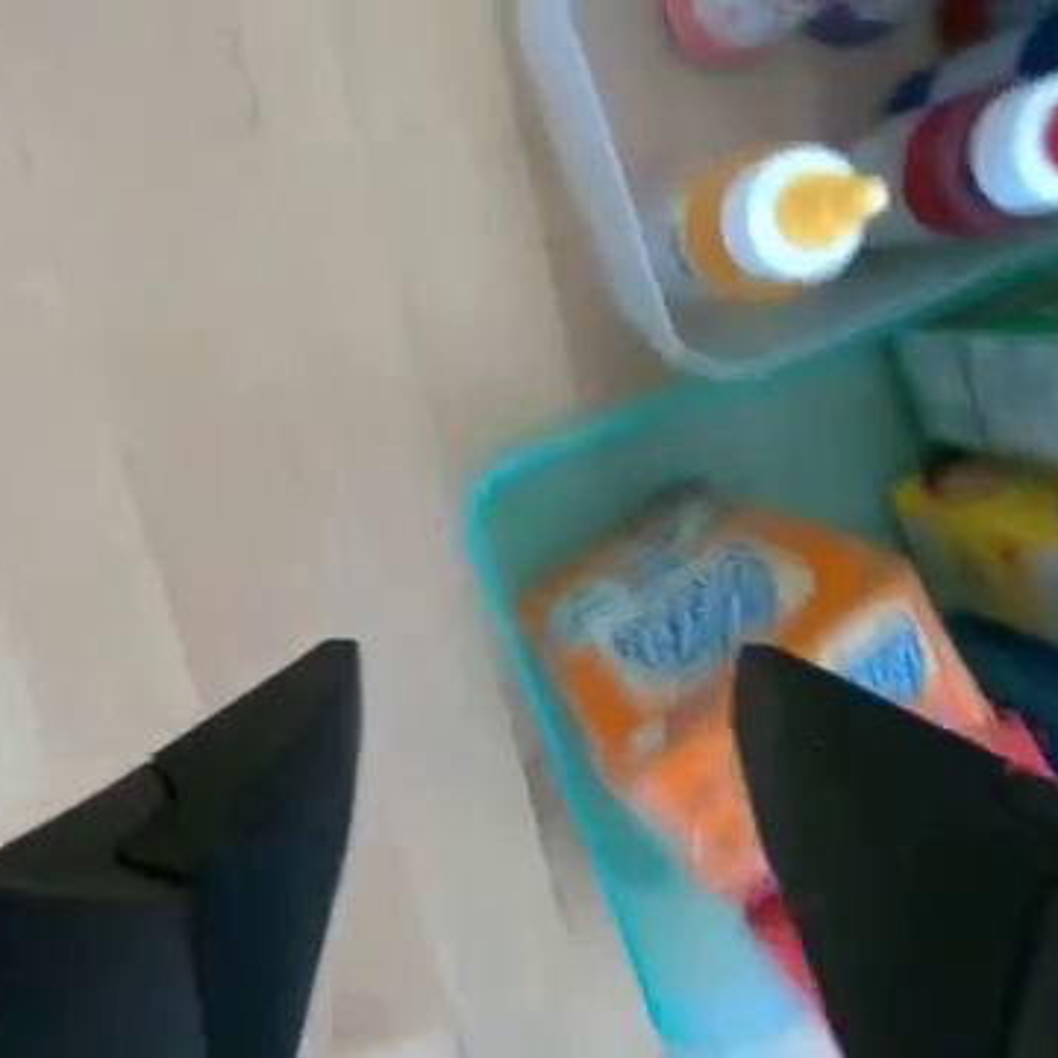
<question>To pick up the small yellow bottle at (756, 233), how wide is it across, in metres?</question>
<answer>about 0.032m</answer>
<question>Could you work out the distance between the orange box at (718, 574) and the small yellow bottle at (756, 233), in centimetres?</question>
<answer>about 8.3cm</answer>
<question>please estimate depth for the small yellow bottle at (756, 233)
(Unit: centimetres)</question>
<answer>about 19.9cm</answer>
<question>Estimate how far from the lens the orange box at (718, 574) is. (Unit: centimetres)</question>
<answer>about 23.7cm</answer>
